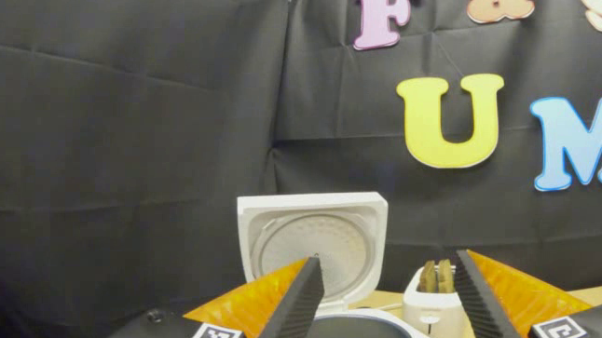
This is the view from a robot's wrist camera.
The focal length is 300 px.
**Need the closer of point (451, 38) and the toaster near (434, 311) to the camera.
A. the toaster near (434, 311)
B. point (451, 38)**
A. the toaster near (434, 311)

**How far is point (183, 141) from where the picture was taken?
A. 90.3 centimetres
B. 34.9 centimetres
C. 56.1 centimetres**
A. 90.3 centimetres

**Tell which is farther away: point (145, 174) or point (279, 250).
A. point (145, 174)
B. point (279, 250)**
A. point (145, 174)

